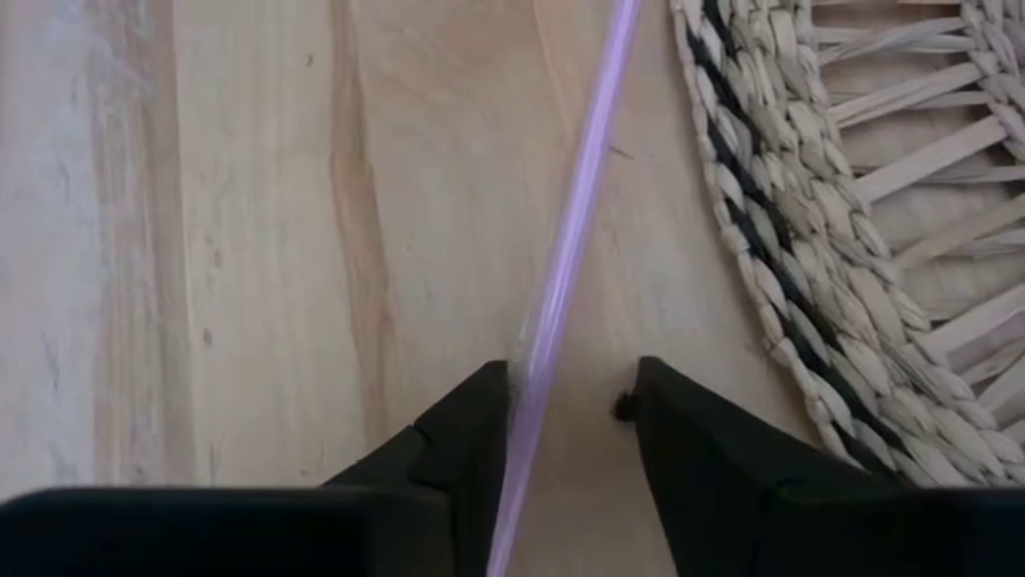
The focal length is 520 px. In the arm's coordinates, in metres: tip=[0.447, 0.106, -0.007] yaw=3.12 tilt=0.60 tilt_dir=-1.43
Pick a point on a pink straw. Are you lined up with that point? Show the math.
Pink straw: at (564, 274)
Spot straight below the gripper: (565, 380)
Offset right in the picture ≈ 0.001 m
Offset up in the picture ≈ 0.023 m
Picture right, in the arm's axes = (cos(yaw), sin(yaw)) = (cos(3.12), sin(3.12)) = (-1.000, 0.022)
Picture up, in the arm's axes = (-sin(yaw), cos(yaw)) = (-0.022, -1.000)
Move = offset right × picture right + offset up × picture up = 0.001 × (-1.000, 0.022) + 0.023 × (-0.022, -1.000) = (-0.002, -0.023) m
Goal = tip + move = (0.447, 0.106) + (-0.002, -0.023) = (0.445, 0.083) m
Length of the move = √((-0.002)² + (-0.023)²) = 0.023 m
Lined up (within 0.02 m)? 0.023 ≥ 0.02, so no
